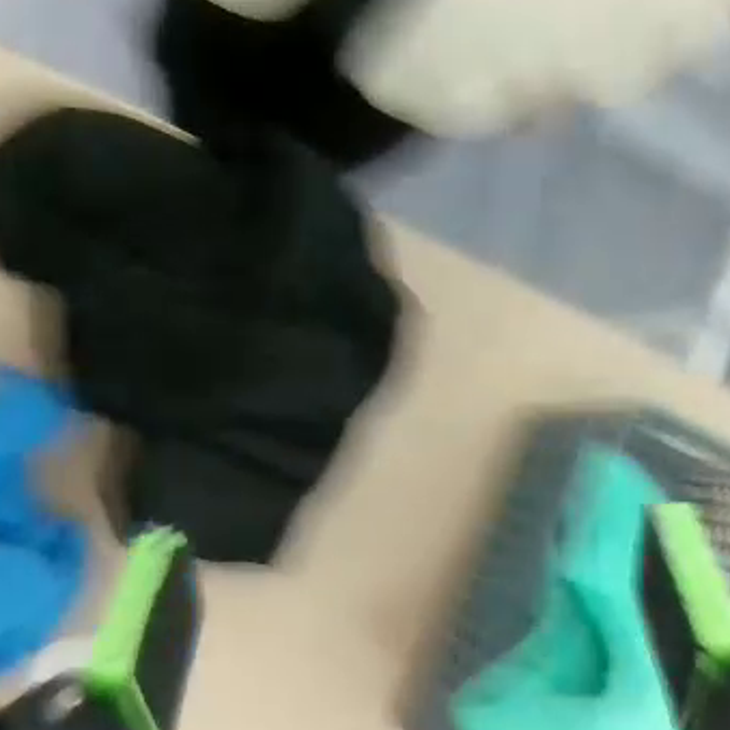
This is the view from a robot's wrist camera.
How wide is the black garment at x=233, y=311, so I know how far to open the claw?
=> 198 millimetres
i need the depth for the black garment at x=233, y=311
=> 457 millimetres
